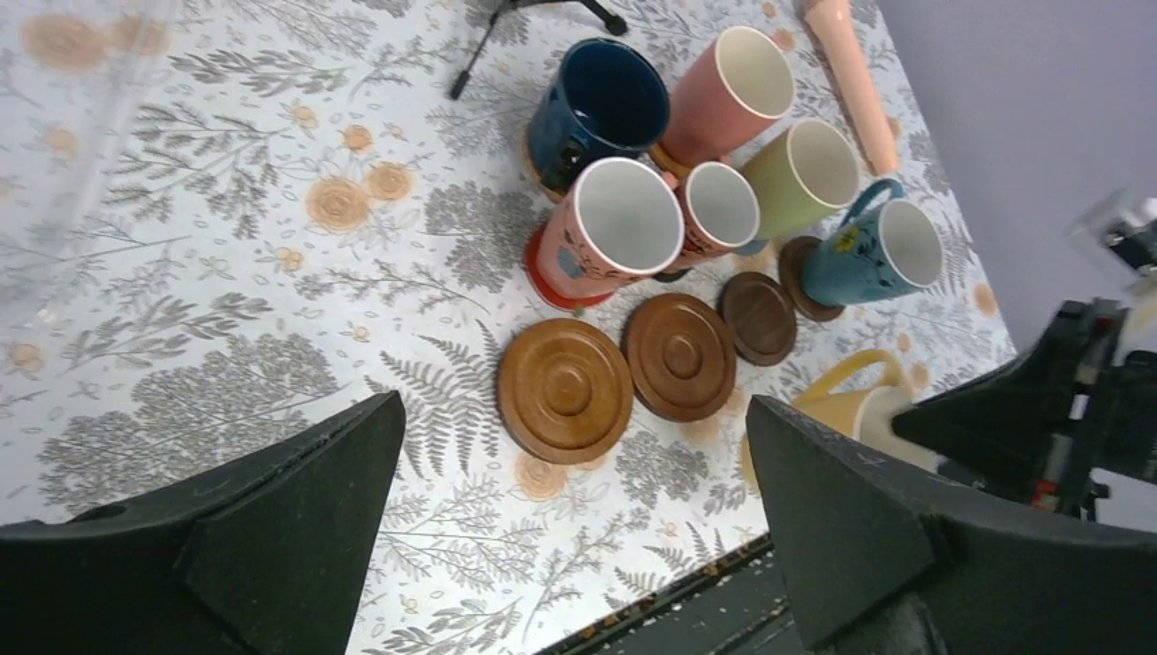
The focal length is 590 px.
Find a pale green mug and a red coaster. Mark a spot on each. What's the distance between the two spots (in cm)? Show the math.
Pale green mug: at (793, 184), depth ≈ 46.7 cm
Red coaster: at (564, 303), depth ≈ 46.1 cm
Offset in the image plane ≈ 20.6 cm
Depth offset = 46.7 − 46.1 = 0.6 cm
Distance = √(offset in the image plane² + depth offset²) = √(20.6² + 0.6²) = 20.6 cm
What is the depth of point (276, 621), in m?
0.088
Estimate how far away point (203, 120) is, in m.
0.385
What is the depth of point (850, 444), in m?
0.107
